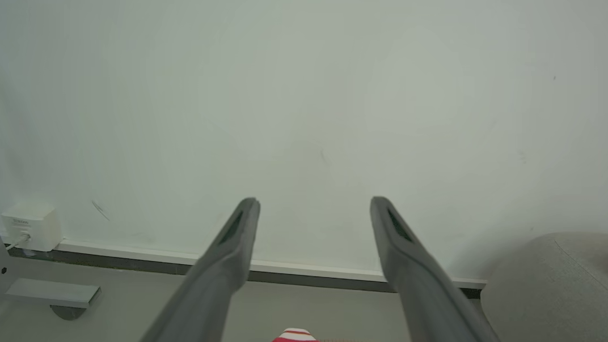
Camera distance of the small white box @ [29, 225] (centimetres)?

56.9 cm.

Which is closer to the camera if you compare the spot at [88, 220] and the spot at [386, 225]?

The spot at [386, 225].

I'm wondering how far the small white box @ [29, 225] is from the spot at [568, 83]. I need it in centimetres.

113.3 cm.

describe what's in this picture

Two grey gripper fingers point toward a plain white wall with a dark strip along its base, with a white box low on the left, a rounded light grey object on the right and a bit of something red and white striped at the bottom edge.

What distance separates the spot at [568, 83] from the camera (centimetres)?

51.0 cm.

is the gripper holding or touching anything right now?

No, there's nothing between the fingers.

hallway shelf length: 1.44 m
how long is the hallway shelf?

1.44 m

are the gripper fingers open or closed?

They're open, with a clear gap between them.

